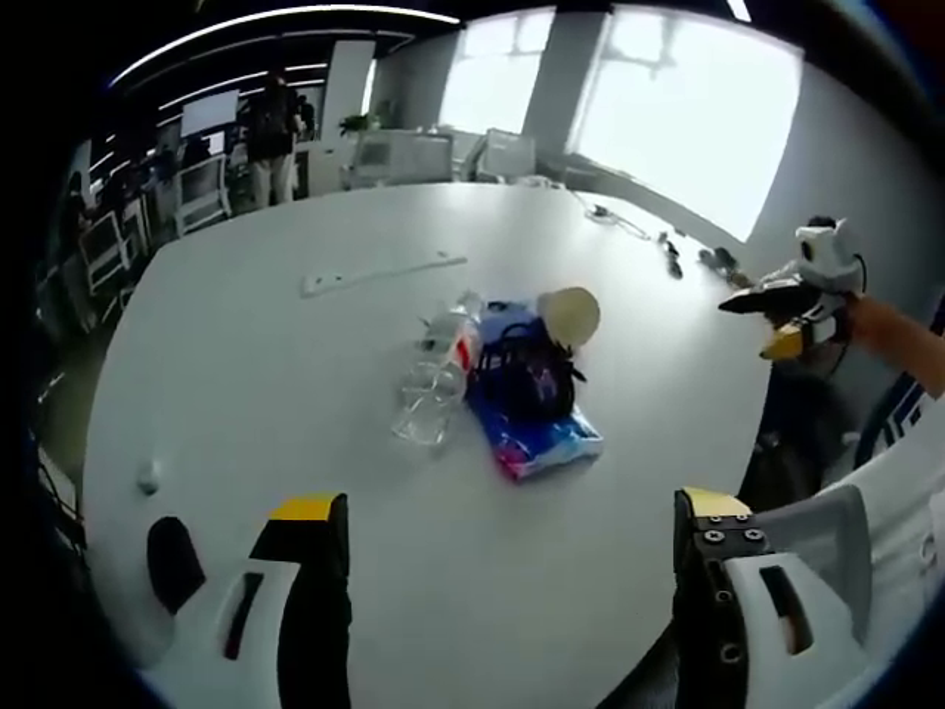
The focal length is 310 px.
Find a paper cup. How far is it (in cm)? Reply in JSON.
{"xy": [570, 313], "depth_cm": 34.9}
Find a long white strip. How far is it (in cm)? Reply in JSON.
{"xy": [384, 275], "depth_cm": 46.0}
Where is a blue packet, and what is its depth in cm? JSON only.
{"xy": [542, 439], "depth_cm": 28.1}
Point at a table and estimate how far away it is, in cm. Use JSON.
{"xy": [296, 370], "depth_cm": 29.2}
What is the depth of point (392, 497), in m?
0.227
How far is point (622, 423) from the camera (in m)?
0.338
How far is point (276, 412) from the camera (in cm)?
24.9
